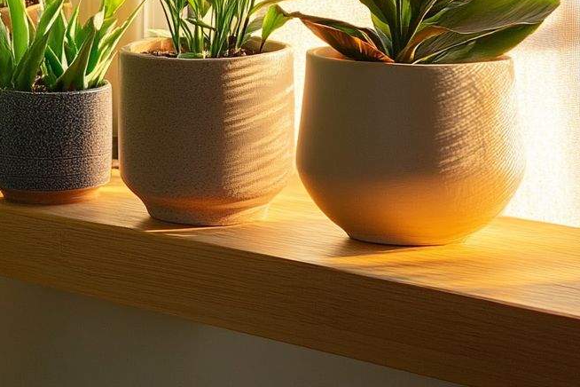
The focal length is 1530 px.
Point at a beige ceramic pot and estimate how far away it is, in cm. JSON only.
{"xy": [408, 146], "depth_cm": 105.9}
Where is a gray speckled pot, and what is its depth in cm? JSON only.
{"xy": [49, 145], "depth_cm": 118.1}
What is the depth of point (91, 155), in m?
1.200
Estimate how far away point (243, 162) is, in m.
1.129
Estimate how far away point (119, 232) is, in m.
1.134
